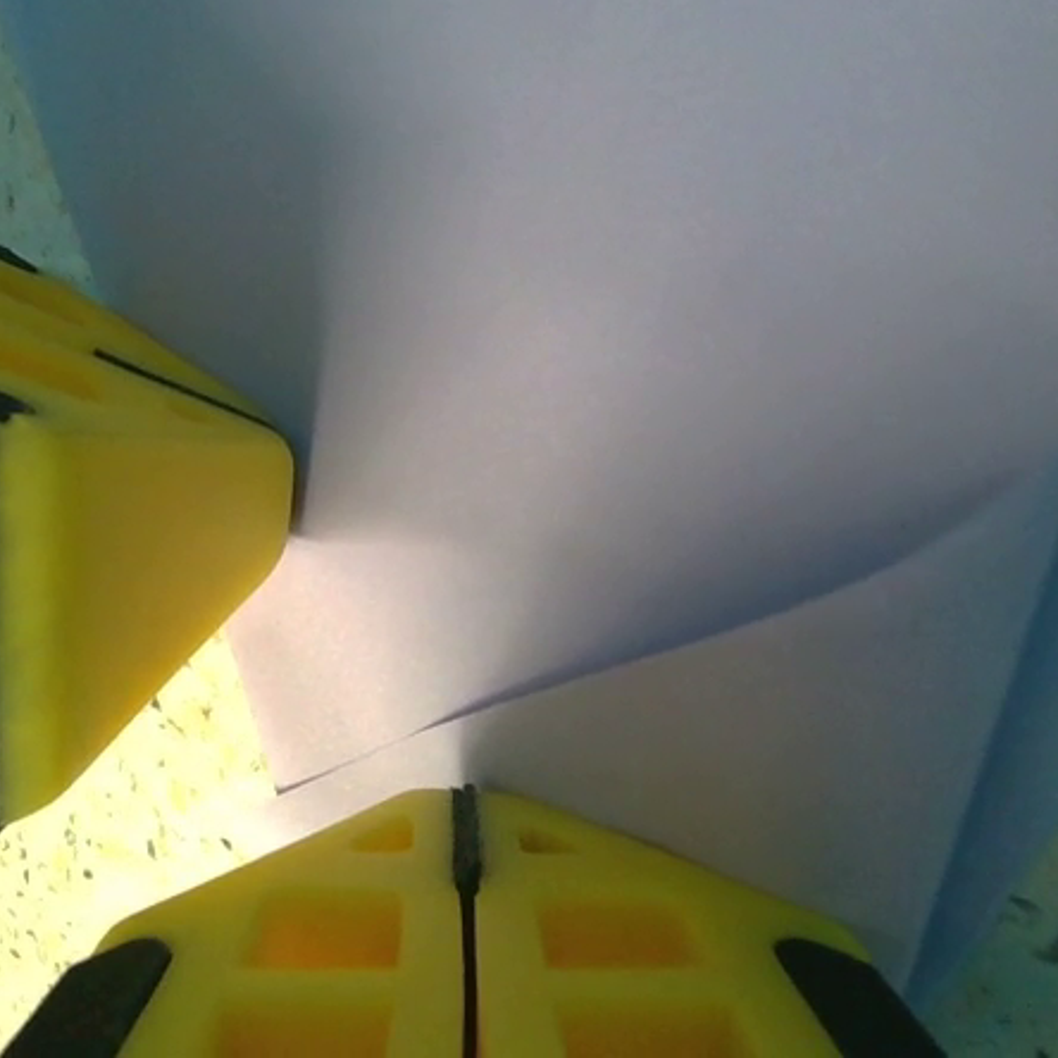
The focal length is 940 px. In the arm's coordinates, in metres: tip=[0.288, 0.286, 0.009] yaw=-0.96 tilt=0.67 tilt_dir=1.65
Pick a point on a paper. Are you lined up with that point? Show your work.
Paper: at (673, 272)
Going straight down, the gripper lands at: (482, 833)
Gap right in the image ≈ 0.020 m
Gap up in the image ≈ 0.054 m
Image right, in the arm's axes = (cos(yaw), sin(yaw)) = (cos(-0.96), sin(-0.96)) = (0.574, -0.819)
Image up, in the arm's axes = (-sin(yaw), cos(yaw)) = (0.819, 0.574)
Move = gap right * image right + gap up * image up = 0.020 * (0.574, -0.819) + 0.054 * (0.819, 0.574) = (0.056, 0.015) m
New position = tip + move = (0.288, 0.286) + (0.056, 0.015) = (0.344, 0.301) m
Length of the move = sqrt(0.056^2 + 0.015^2) = 0.058 m
Lined up (within 0.02 m)? 0.058 >= 0.02, so no
